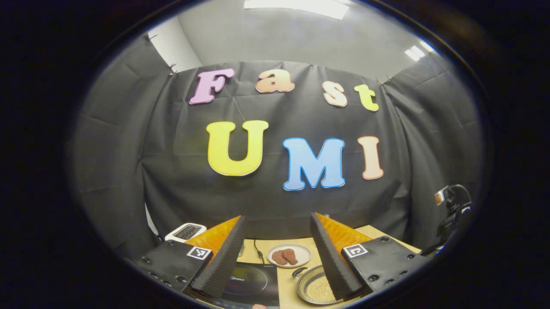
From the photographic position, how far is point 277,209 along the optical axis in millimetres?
690

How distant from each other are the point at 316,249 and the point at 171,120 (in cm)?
125.7

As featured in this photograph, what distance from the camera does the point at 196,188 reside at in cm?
66.9

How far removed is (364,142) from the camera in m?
0.732

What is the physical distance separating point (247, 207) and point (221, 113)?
0.631 meters

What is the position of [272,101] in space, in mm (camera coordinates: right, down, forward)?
(-14, -374, 770)

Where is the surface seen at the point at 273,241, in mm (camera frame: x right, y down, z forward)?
(-11, 568, 656)

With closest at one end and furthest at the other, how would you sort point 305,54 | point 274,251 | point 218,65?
point 274,251, point 218,65, point 305,54

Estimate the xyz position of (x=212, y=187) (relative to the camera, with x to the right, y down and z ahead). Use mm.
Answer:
(-345, 198, 677)

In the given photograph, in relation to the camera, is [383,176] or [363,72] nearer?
[383,176]

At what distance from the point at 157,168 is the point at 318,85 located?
126.5 cm

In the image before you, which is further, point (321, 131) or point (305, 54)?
point (305, 54)

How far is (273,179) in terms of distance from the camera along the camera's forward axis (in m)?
0.698

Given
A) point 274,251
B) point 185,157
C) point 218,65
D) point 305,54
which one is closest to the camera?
point 274,251

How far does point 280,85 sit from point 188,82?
731 mm

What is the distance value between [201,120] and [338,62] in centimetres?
210.9

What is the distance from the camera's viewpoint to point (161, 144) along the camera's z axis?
66.4cm

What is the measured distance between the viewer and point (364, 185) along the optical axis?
69.6 cm

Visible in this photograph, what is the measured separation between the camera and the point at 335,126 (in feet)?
2.475

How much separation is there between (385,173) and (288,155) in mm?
702

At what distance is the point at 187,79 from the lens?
77.4 cm

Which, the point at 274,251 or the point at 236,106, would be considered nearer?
the point at 274,251

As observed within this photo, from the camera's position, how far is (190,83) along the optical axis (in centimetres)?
76.8
